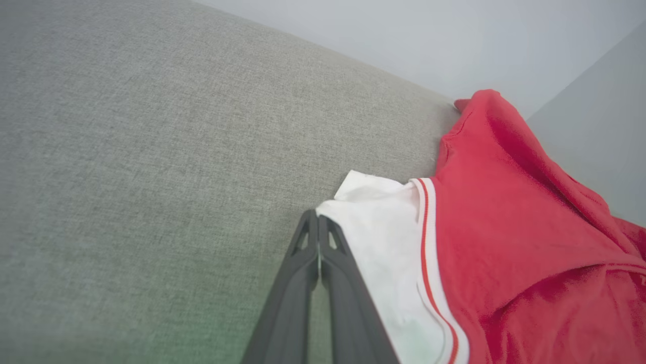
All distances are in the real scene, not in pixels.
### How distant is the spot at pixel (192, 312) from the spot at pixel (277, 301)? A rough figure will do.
The spot at pixel (277, 301) and the spot at pixel (192, 312) are 8 cm apart.

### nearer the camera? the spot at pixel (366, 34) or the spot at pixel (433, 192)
When the spot at pixel (366, 34) and the spot at pixel (433, 192) are compared by distance to the camera, the closer is the spot at pixel (433, 192).

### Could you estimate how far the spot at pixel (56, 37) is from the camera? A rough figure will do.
The camera's distance to the spot at pixel (56, 37) comes out to 19 cm.

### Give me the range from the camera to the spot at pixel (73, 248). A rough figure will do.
In camera coordinates, the spot at pixel (73, 248) has a depth of 11 cm.

